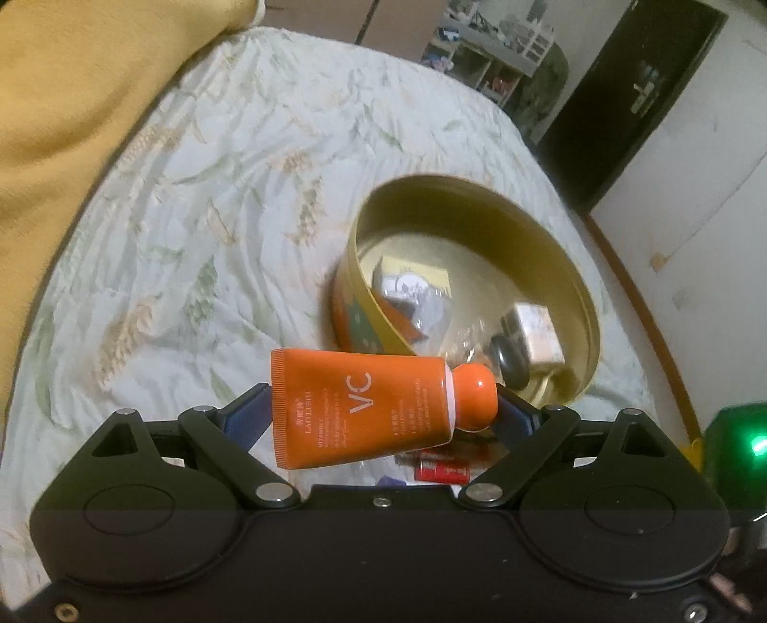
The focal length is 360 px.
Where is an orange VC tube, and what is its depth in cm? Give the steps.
Location: (339, 407)
Endpoints: (383, 355), (386, 455)
Size in the image = √((386 − 383)² + (455 − 355)²) = 100 px
Physical size ≈ 3.9 cm
Distance from the camera = focal length × physical size ÷ size in the image = 360 × 3.9 ÷ 100 = 14.0 cm
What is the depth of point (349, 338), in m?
0.282
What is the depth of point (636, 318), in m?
1.740
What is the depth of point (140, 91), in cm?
29.9
